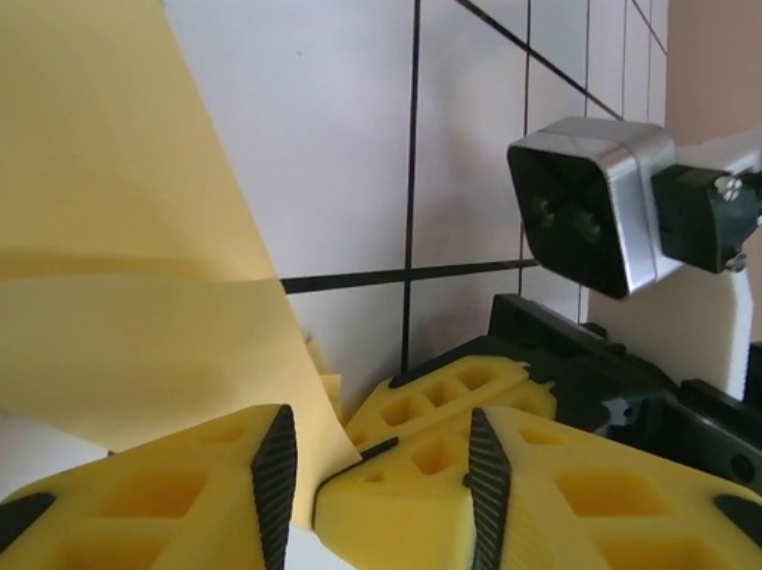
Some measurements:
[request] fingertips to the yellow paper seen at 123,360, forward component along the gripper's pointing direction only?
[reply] 1.4 centimeters
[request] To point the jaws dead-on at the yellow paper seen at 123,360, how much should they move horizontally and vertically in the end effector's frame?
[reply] 4.7 centimeters left; 0.3 centimeters up
